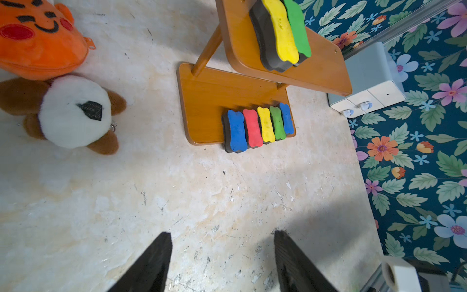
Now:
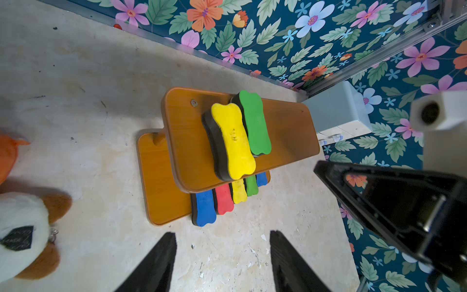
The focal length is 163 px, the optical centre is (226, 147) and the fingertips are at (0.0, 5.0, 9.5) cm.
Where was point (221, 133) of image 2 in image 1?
[269, 17]
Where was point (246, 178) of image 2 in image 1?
[274, 118]
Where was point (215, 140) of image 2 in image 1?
[263, 28]
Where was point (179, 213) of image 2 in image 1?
[213, 138]
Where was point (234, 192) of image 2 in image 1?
[263, 130]
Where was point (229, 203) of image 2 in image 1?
[258, 138]
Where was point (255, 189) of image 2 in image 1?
[283, 134]
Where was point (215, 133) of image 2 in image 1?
[263, 21]
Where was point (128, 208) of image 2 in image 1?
[170, 124]
